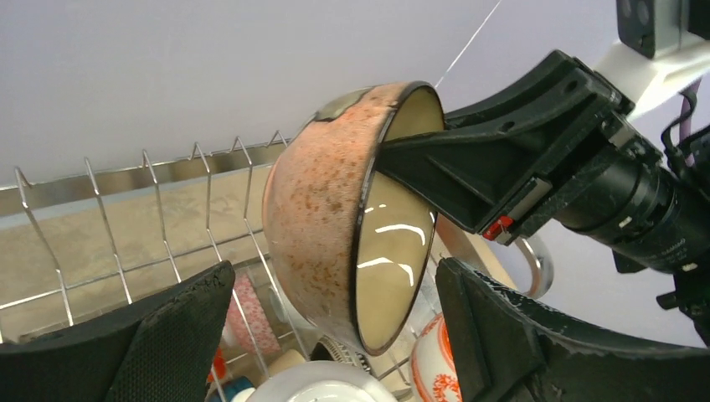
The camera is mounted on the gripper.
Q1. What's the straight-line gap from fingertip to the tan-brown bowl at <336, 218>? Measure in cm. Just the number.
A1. 3.5

